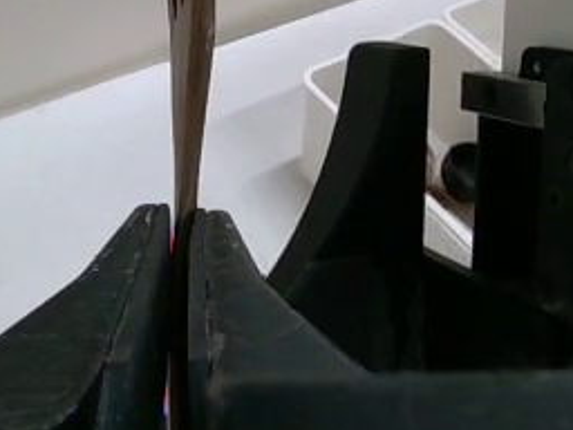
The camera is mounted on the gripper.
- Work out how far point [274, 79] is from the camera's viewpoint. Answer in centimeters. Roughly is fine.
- 74 cm.
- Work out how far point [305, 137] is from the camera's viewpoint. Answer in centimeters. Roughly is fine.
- 65 cm.
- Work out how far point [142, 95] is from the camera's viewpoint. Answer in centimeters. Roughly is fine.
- 71 cm.
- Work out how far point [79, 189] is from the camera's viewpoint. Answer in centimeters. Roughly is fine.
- 64 cm.
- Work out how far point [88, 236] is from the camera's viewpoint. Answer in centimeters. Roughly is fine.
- 61 cm.
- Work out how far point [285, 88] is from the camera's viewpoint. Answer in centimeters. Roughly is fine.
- 74 cm.
